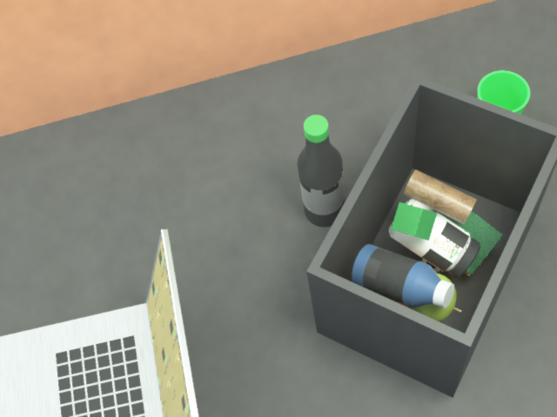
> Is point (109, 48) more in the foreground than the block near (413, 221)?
no
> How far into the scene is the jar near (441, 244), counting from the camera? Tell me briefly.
Maybe 1092 millimetres.
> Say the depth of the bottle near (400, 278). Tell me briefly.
Close to 1006 millimetres.
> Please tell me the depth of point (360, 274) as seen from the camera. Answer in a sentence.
The depth is 1033 millimetres.
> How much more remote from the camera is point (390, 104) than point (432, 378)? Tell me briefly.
Estimated 241 millimetres.
